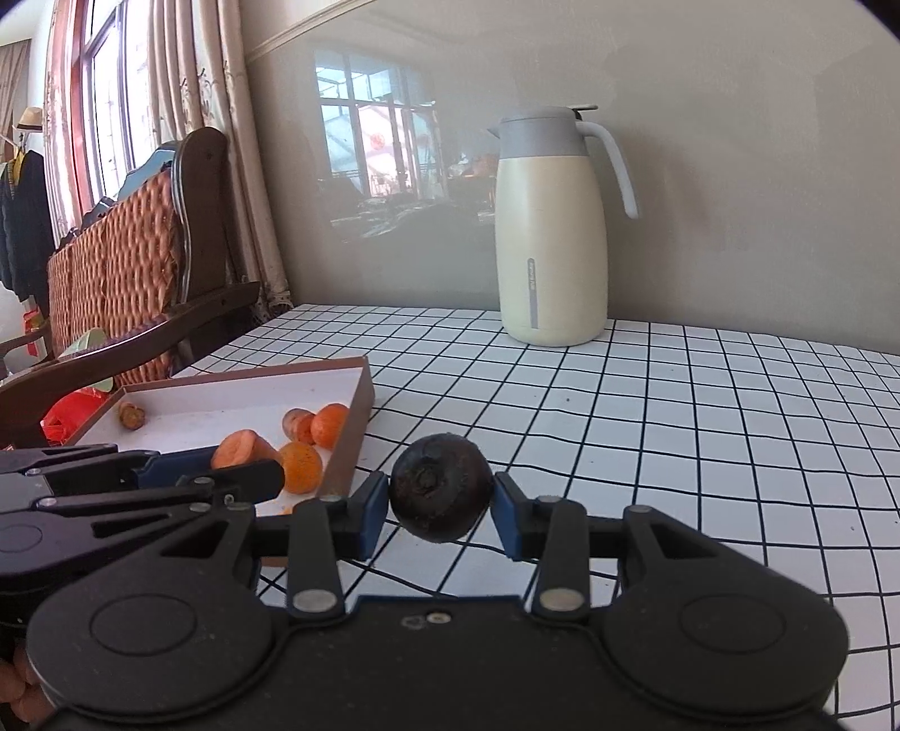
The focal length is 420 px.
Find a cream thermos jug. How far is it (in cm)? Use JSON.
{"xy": [548, 206], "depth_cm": 39.6}
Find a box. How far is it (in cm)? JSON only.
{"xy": [192, 412], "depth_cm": 42.1}
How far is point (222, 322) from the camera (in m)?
0.706
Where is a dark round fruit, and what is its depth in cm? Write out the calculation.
Position in the image: (442, 481)
Edges: (408, 531), (470, 442)
Span in the image = sqrt((470 - 408)^2 + (531 - 442)^2) = 108 px
Actual span: about 3.7 cm
Depth = focal length * actual span / span in the image = 420 * 3.7 / 108 = 14.4 cm
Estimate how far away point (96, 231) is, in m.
0.858
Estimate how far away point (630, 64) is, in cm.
37.5
